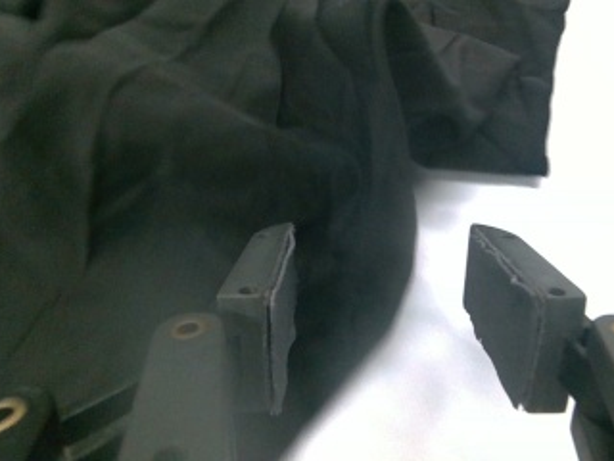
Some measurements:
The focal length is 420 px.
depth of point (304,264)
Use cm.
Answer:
12cm
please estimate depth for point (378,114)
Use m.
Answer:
0.13m
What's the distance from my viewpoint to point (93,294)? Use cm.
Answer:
13cm
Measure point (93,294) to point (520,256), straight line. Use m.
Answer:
0.12m
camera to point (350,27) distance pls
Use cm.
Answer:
14cm
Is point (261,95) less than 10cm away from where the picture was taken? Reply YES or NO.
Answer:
NO
